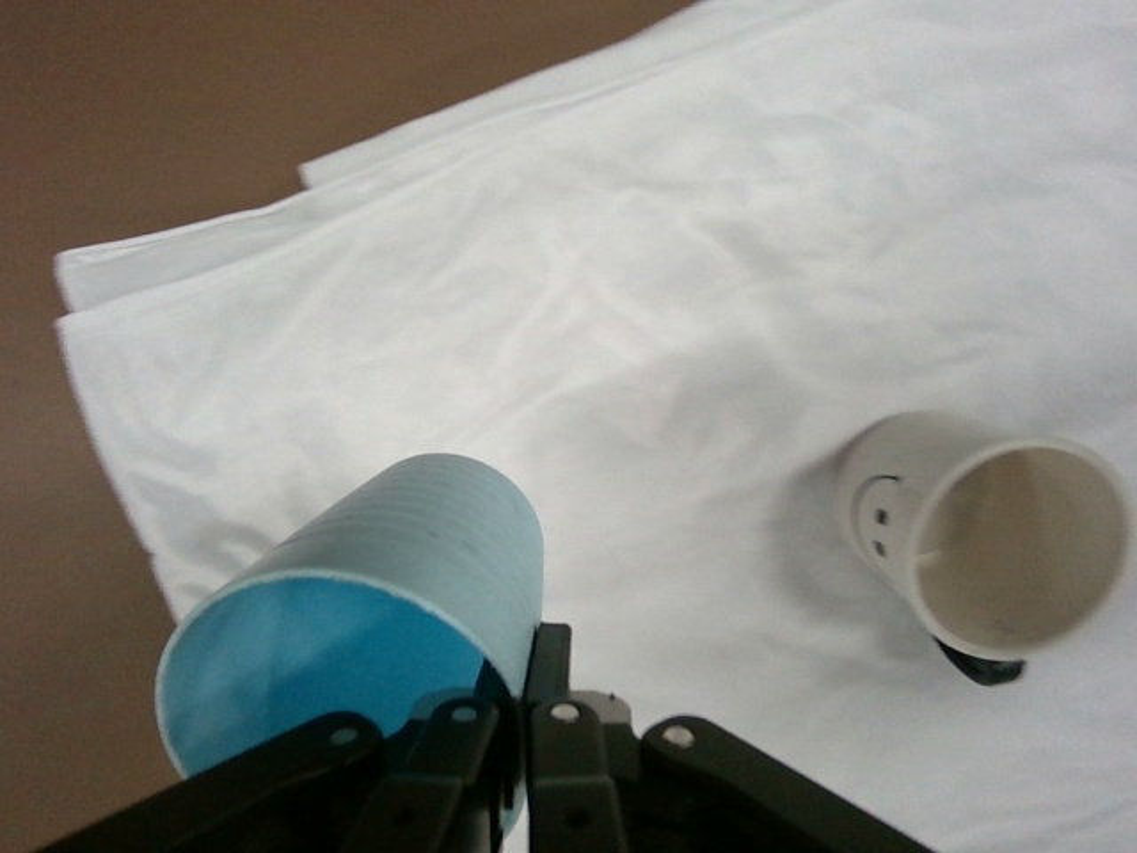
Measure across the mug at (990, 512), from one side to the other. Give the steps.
Real size ≈ 8.9 cm
Edges: (898, 593), (1071, 442)
Apparent size = √((1071 − 898)² + (593 − 442)²) = 230 px
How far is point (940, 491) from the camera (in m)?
0.27
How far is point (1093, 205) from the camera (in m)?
0.34
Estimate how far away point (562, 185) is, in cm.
32.3
